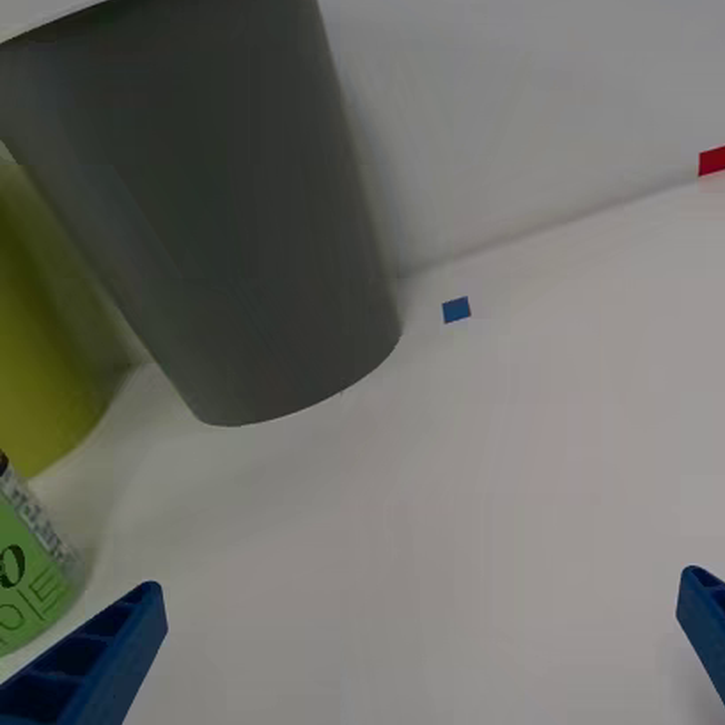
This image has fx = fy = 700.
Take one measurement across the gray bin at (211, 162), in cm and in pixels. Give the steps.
Physical size ≈ 16.1 cm
Opposite edges: (74, 236), (355, 163)
Size in pixels = √((355 - 74)² + (236 - 163)²) = 290 px
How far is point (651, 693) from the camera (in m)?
0.20
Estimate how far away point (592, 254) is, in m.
0.49
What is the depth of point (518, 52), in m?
0.51
